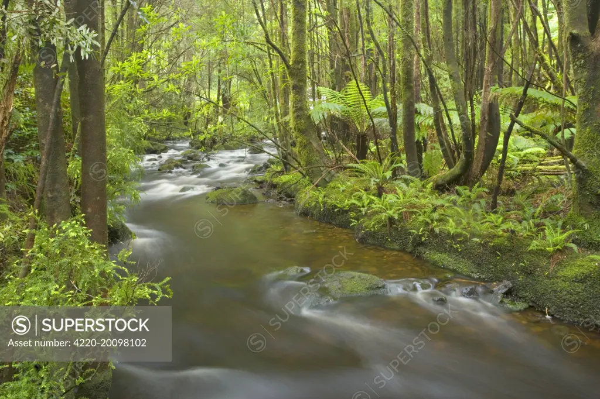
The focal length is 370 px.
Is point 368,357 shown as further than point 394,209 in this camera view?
No

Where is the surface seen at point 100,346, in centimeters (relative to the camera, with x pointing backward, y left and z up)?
(-284, 152, -112)

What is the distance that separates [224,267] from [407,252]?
301 centimetres

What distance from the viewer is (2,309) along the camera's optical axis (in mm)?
2570

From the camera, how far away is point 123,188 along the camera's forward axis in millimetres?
5801

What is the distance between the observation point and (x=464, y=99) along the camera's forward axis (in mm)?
6340

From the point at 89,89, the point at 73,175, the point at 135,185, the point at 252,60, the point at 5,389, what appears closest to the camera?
the point at 5,389

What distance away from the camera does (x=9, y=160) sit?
185 inches

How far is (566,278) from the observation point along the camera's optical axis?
13.9 ft

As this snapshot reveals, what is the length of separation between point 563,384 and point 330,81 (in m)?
11.1

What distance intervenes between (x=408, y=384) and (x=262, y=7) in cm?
912

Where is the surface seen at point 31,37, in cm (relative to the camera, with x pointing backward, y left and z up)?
(-252, 181, 109)

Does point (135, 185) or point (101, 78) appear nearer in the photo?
point (101, 78)

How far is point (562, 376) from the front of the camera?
3537 millimetres

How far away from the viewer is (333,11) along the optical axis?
10.4 metres

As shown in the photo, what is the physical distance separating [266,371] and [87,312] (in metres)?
1.81

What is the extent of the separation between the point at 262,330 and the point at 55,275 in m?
2.29

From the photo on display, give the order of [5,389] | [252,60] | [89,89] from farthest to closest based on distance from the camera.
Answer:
[252,60] → [89,89] → [5,389]

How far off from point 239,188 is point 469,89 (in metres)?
6.28

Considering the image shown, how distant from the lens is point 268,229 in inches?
308

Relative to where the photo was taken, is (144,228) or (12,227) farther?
(144,228)

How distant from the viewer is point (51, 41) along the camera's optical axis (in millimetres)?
2529

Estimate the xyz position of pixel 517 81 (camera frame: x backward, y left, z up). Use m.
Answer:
(-10.02, -5.85, 3.17)
